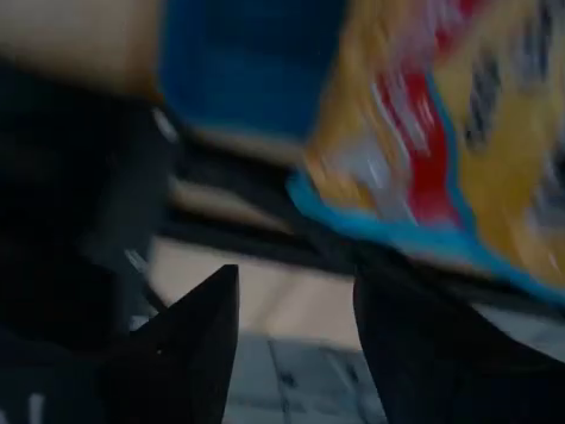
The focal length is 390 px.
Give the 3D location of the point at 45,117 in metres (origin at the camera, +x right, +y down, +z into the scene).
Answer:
(-0.124, -0.050, 0.196)

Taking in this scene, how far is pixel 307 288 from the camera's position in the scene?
340 mm

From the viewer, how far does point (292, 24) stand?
200 mm

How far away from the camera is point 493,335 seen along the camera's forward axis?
0.217 feet

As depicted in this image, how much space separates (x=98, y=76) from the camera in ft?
0.679

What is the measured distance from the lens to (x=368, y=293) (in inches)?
3.59

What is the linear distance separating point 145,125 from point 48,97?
50 mm

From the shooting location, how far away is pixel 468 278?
1.111 feet

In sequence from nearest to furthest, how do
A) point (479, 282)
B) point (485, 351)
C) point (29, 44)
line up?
point (485, 351) < point (29, 44) < point (479, 282)

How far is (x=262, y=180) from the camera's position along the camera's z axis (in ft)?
0.803

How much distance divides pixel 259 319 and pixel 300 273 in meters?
0.077

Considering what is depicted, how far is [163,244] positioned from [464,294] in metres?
0.262

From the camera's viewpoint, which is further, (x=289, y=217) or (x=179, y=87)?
(x=289, y=217)

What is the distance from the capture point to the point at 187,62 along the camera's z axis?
0.207 m

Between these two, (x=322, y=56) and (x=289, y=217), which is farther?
(x=289, y=217)

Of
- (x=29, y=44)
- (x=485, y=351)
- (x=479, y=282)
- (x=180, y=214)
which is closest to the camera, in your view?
(x=485, y=351)

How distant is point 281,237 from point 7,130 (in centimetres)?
18.1

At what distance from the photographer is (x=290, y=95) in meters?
0.225

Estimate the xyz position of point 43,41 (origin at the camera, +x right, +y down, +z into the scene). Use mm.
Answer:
(-123, -88, 192)

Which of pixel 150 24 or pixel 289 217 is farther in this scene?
pixel 289 217

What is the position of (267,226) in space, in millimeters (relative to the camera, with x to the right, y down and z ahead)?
(-12, 11, 282)

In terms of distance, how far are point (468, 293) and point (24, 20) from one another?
1.227 ft

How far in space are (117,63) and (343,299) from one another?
266mm
